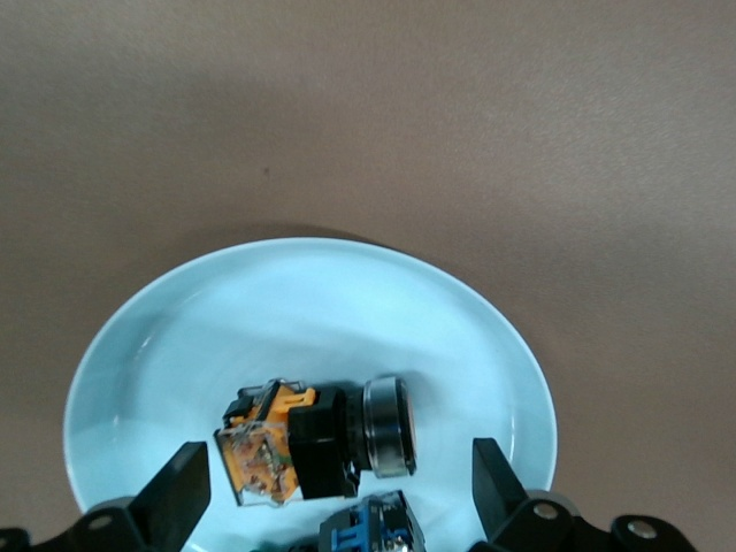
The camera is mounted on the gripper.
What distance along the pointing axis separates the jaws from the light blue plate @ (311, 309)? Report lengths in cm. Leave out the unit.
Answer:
0.8
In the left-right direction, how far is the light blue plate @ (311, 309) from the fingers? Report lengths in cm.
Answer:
1.2 left
